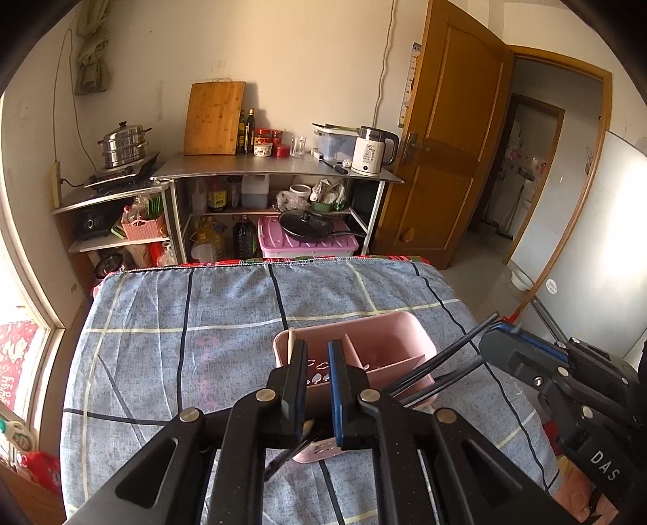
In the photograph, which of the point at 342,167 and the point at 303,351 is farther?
the point at 342,167

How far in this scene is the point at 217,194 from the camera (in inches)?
49.62

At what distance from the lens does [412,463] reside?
48 mm

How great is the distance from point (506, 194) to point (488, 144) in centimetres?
215.2

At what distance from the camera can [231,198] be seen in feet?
4.356

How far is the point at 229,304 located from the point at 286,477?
0.285 meters

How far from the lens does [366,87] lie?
1157 mm

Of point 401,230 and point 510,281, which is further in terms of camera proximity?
point 510,281

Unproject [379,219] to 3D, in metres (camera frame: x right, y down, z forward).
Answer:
(0.358, -0.387, 1.447)

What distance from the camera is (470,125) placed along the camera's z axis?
1091 millimetres

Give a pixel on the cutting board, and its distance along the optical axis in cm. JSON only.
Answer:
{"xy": [213, 118], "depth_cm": 103.7}

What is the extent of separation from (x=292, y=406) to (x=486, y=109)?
1.824m

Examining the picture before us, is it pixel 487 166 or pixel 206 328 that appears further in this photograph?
pixel 487 166

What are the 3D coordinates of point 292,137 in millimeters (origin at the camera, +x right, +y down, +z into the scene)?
(-168, -861, 1291)

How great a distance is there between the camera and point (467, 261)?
2.138 metres

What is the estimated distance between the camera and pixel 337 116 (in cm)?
126.1

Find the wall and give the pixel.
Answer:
(303, 52)

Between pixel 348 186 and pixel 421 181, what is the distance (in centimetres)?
45.8

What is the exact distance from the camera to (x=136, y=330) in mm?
322
